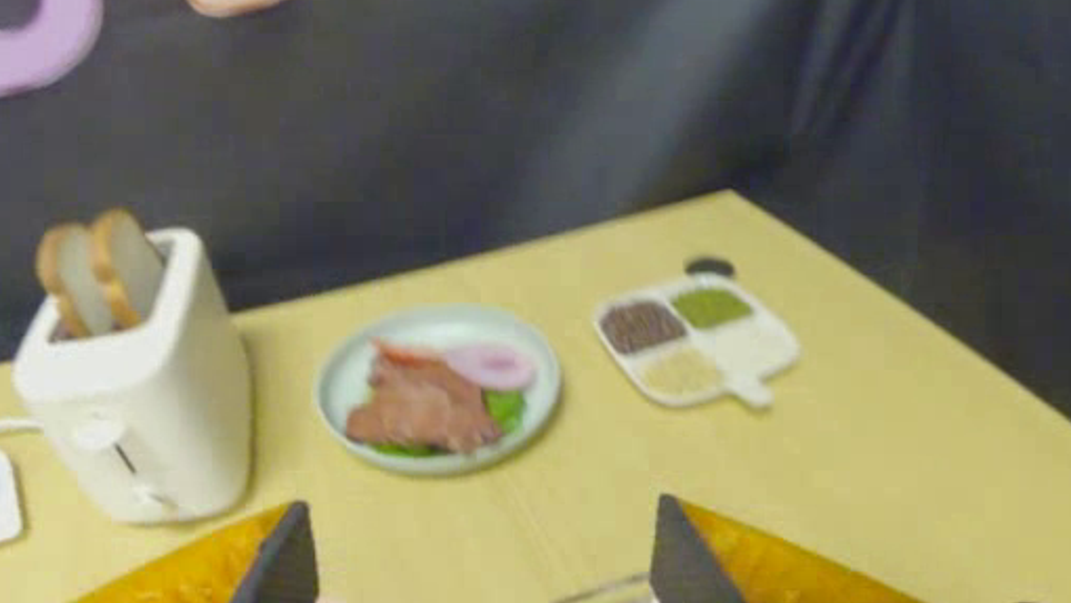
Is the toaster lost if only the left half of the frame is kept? no
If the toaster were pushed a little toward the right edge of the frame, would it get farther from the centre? no
